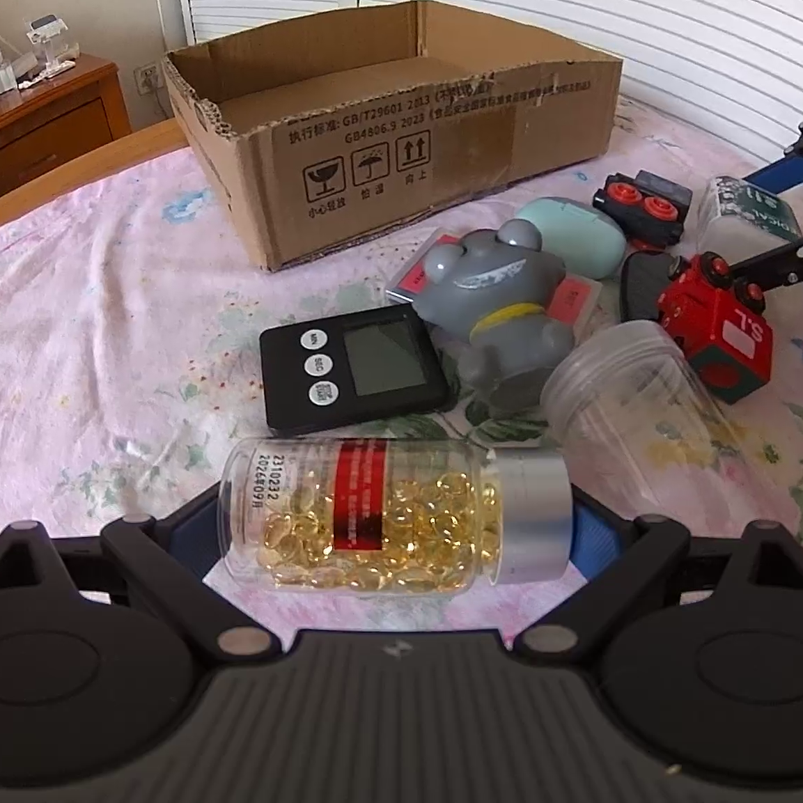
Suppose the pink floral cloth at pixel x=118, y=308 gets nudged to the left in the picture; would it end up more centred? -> no
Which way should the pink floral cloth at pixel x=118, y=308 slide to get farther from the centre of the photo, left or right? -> left
